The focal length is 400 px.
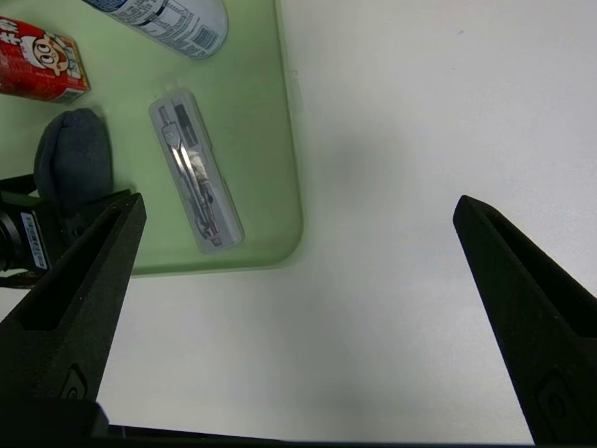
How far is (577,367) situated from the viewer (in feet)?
0.236

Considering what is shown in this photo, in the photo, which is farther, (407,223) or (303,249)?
(303,249)

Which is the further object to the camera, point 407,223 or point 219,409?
point 219,409

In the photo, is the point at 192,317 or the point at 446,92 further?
the point at 192,317

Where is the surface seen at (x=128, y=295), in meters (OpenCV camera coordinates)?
(-0.152, 0.064, 0.347)

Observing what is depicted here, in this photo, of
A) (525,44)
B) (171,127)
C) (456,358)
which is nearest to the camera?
(525,44)

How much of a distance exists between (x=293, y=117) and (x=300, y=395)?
0.694ft

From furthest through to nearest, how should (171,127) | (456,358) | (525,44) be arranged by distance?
(171,127), (456,358), (525,44)

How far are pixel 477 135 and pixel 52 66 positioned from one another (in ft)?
1.037

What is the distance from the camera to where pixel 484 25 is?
0.260 metres

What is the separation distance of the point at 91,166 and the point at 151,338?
0.156 metres

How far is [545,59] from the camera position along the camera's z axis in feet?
0.831

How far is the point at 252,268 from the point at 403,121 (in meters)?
0.150

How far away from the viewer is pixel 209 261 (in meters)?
0.321

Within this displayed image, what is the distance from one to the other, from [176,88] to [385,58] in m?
0.160

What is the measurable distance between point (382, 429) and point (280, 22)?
0.304 metres

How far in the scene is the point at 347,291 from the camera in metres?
0.296

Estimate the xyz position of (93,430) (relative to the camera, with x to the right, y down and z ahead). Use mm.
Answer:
(-28, 29, 53)

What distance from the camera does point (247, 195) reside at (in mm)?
307

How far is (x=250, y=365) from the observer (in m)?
0.322

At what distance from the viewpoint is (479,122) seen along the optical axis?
265mm

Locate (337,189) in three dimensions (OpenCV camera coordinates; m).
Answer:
(0.027, -0.024, 0.292)

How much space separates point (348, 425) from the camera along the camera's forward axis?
0.306 metres
